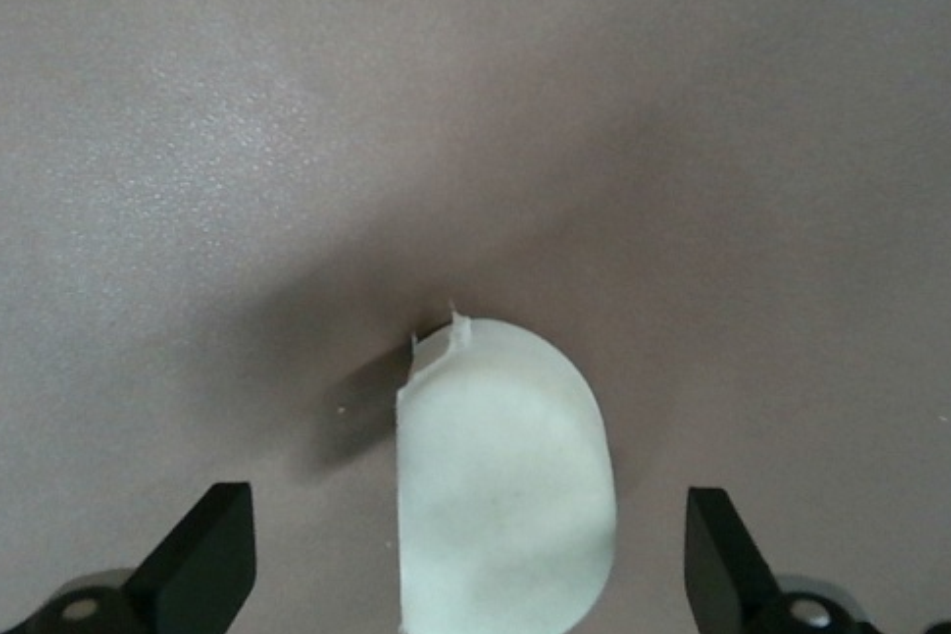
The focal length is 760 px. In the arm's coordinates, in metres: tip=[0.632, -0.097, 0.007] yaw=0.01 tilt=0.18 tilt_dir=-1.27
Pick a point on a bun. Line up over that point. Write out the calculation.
Bun: pixel (506, 495)
Spot straight below the gripper: (468, 533)
Gap right in the picture ≈ 0.007 m
Gap up in the picture ≈ 0.026 m
Picture right, in the arm's axes = (cos(yaw), sin(yaw)) = (cos(0.01), sin(0.01)) = (1.000, 0.010)
Picture up, in the arm's axes = (-sin(yaw), cos(yaw)) = (-0.010, 1.000)
Move = gap right × picture right + gap up × picture up = 0.007 × (1.000, 0.010) + 0.026 × (-0.010, 1.000) = (0.007, 0.026) m
Goal = tip + move = (0.632, -0.097) + (0.007, 0.026) = (0.639, -0.071) m
Distance to move = √(0.007² + 0.026²) = 0.027 m
Lined up before the move (within 0.02 m)? 0.027 ≥ 0.02, so no
